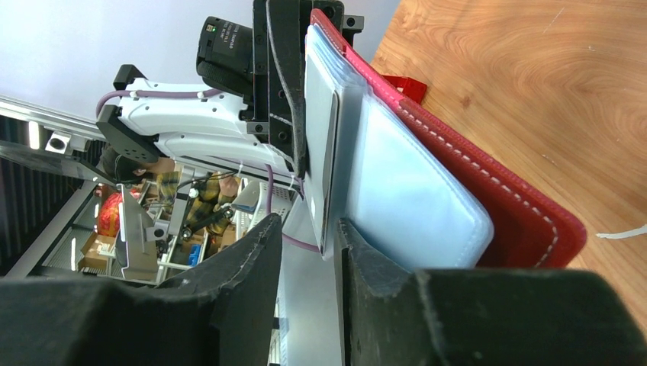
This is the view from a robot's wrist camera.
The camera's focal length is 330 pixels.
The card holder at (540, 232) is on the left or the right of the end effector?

Looks like right.

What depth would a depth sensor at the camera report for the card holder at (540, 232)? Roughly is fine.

Maybe 8 centimeters.

